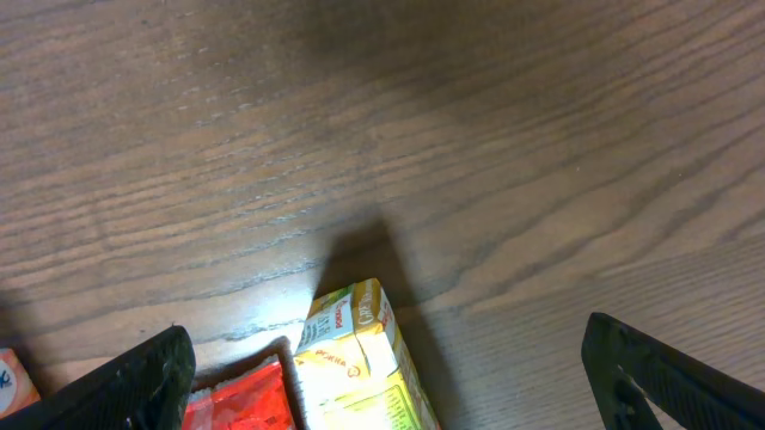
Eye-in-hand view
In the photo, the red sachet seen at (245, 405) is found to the left of the gripper.
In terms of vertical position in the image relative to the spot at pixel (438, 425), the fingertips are further up.
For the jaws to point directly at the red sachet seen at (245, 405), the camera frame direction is down.
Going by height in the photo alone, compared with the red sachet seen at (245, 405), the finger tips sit higher.
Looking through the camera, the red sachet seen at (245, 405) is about 18.9 centimetres away.
